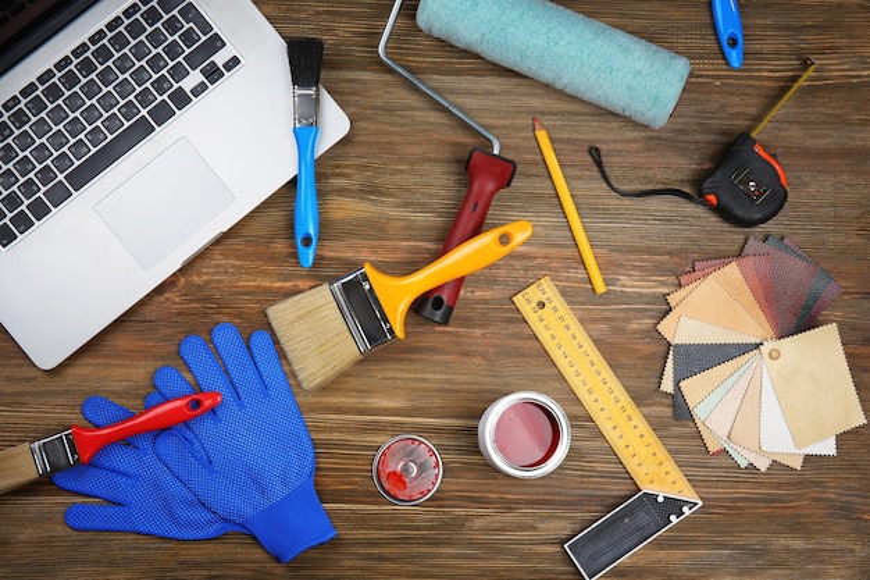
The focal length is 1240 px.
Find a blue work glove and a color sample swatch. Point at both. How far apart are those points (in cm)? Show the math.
Blue work glove: at (246, 441), depth ≈ 117.8 cm
Color sample swatch: at (760, 356), depth ≈ 118.4 cm
Gap in the image plane ≈ 49.5 cm
Depth gap = 118.4 - 117.8 = 0.6 cm
Distance = √(gap in the image plane² + depth gap²) = √(49.5² + 0.6²) = 49.5 cm
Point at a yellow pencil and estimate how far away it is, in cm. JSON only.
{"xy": [569, 207], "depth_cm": 118.3}
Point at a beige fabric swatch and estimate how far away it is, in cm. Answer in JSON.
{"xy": [813, 384], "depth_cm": 118.9}
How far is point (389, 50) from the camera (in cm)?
119.0
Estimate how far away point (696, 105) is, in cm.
120.0
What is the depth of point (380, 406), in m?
1.17
